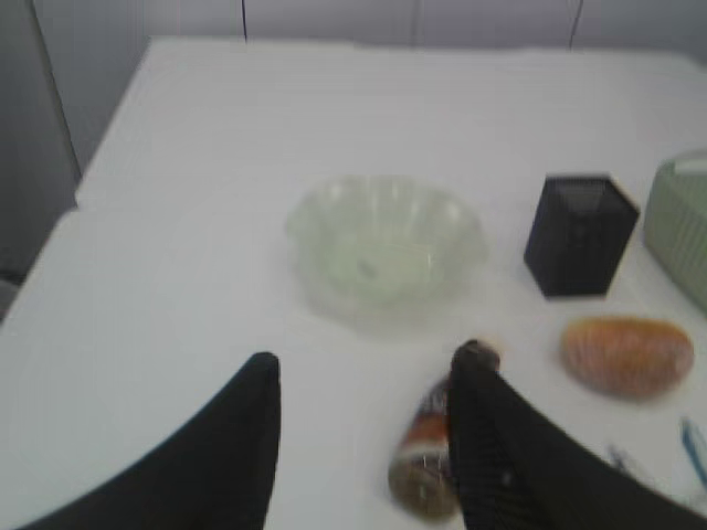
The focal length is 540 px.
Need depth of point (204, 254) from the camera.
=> Roughly 62.7 cm
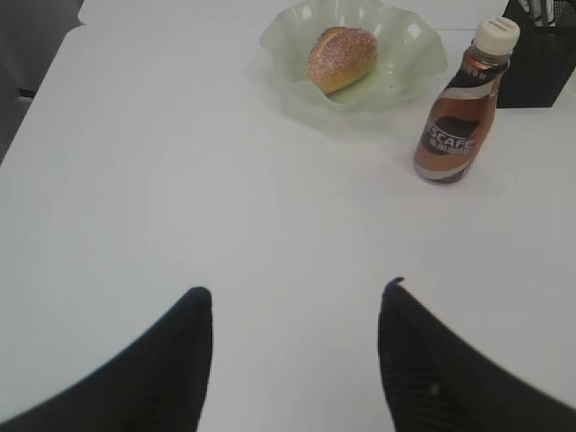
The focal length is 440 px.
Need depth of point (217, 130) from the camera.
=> Roughly 51.2 cm
